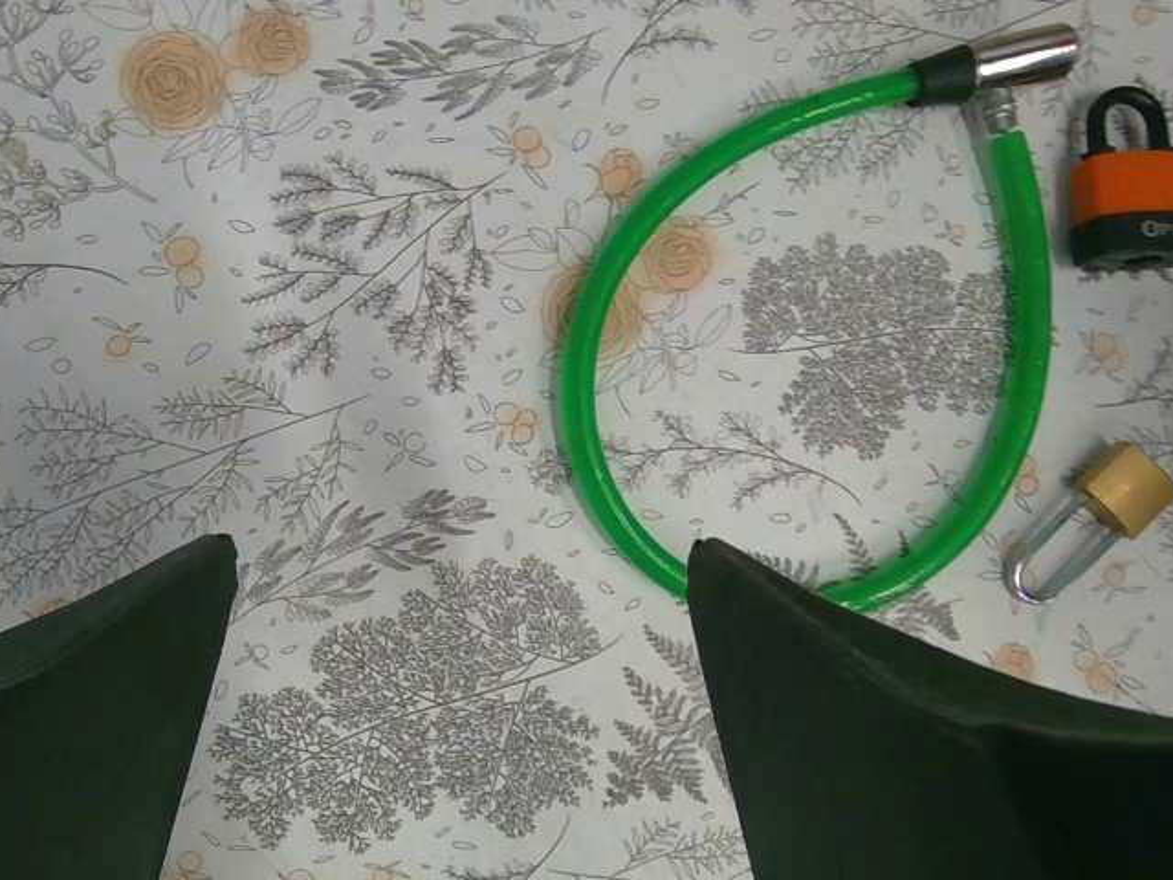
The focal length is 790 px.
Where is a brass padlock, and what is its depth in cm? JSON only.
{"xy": [1124, 486], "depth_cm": 30.5}
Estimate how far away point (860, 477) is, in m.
0.312
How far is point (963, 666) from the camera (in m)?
0.085
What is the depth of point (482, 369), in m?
0.303
